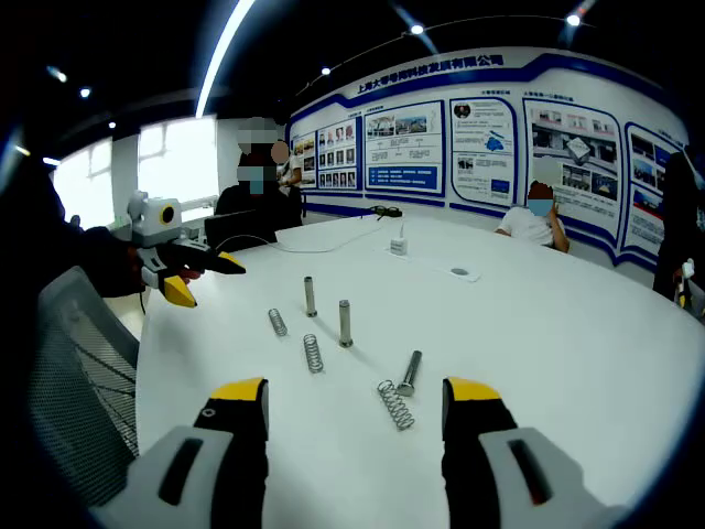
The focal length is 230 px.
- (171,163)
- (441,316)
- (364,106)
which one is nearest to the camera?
(441,316)

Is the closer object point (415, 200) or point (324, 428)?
point (324, 428)

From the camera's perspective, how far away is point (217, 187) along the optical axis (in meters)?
3.645

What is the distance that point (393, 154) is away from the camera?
246.5 cm

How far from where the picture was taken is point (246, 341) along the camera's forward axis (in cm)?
26.8

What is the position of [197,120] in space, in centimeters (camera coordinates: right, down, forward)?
(-296.1, -283.6, 286.4)

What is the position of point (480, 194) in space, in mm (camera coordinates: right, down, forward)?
(1154, -727, 1853)

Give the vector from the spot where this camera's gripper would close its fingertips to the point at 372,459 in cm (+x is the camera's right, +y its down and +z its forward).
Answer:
(0.8, 8.0, 1.0)

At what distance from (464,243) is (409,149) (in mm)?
2045

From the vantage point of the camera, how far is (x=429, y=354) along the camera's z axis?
0.248 m

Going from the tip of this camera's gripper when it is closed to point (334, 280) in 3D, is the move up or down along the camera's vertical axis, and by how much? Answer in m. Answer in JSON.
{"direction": "up", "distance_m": 0.047}

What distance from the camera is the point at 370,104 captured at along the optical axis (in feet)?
8.036

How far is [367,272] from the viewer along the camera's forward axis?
473mm

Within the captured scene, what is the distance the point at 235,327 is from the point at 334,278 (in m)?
0.216

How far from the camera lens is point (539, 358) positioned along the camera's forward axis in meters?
0.211

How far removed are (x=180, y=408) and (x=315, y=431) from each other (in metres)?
0.144

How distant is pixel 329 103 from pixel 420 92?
173.9 centimetres

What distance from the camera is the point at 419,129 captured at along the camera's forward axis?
2098mm

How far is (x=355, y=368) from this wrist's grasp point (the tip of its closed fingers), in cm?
11.4

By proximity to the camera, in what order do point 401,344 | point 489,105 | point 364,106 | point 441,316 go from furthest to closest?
point 364,106, point 489,105, point 441,316, point 401,344

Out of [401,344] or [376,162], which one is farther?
[376,162]

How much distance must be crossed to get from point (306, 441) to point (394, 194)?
2755 mm

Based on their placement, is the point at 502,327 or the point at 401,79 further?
the point at 401,79

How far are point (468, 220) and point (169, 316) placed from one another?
2318mm

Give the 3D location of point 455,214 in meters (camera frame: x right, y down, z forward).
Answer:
(0.989, -0.584, 2.128)

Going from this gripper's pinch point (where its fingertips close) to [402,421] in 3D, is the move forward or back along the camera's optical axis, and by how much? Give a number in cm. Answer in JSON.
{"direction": "forward", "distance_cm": 4.0}

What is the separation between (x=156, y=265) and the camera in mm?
205
